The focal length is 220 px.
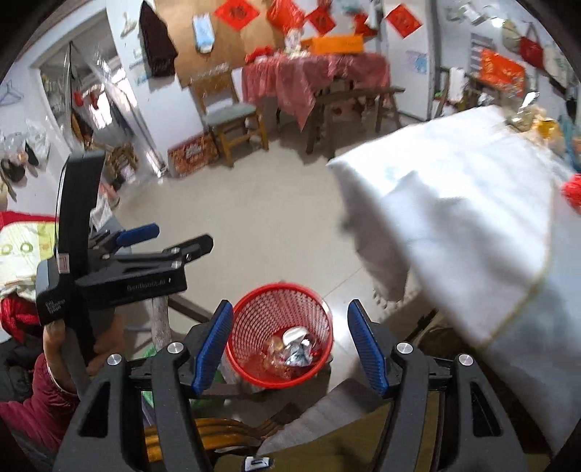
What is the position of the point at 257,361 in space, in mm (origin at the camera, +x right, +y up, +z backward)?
(-78, -255, -453)

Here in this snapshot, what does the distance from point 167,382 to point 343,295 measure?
0.858 m

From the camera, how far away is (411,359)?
0.066 m

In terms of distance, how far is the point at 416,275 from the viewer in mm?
158

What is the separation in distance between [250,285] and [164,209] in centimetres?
104.7

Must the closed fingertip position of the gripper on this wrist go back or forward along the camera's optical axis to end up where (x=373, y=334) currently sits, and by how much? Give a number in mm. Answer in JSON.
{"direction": "back", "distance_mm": 44}

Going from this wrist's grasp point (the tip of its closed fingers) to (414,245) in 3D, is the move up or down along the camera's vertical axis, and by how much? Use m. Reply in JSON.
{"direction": "up", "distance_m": 0.038}

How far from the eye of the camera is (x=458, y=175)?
0.539 ft

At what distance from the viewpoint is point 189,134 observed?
1.656 m

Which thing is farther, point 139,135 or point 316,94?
point 139,135

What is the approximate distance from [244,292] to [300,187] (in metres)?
0.751

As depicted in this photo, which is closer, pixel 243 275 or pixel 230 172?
pixel 243 275

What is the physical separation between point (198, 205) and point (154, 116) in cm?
95.5

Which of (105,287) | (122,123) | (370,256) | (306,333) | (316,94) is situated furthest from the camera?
(122,123)

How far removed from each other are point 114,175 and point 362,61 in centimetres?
293.0

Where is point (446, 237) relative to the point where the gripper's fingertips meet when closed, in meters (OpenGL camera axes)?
(0.121, 0.045, -0.017)

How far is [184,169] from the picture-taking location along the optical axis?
169.4 centimetres

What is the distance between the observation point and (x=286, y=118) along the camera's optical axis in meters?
1.993

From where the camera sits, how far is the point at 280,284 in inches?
17.39

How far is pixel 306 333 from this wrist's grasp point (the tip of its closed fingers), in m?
0.362

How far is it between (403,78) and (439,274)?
8.679 feet

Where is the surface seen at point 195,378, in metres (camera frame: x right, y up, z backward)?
(-0.033, -0.044, -0.062)

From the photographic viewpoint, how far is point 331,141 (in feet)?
4.455

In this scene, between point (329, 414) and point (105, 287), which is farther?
point (329, 414)

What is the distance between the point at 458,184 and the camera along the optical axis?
155 mm

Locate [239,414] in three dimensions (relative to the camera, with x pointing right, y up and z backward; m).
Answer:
(-0.189, -0.597, -0.617)

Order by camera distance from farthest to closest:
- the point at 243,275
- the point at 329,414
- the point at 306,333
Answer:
the point at 243,275
the point at 306,333
the point at 329,414
